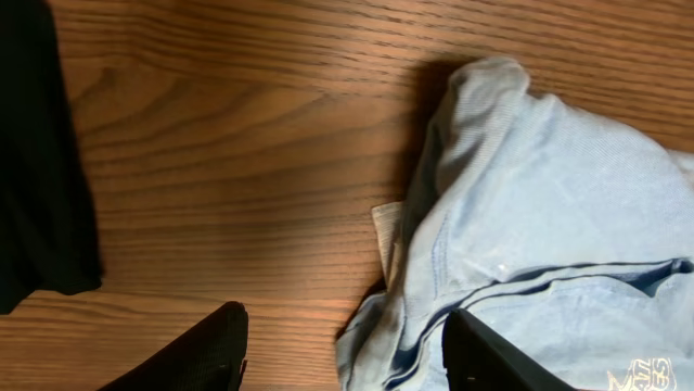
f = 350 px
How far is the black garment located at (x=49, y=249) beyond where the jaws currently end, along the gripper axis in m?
0.059 m
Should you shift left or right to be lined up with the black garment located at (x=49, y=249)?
Left
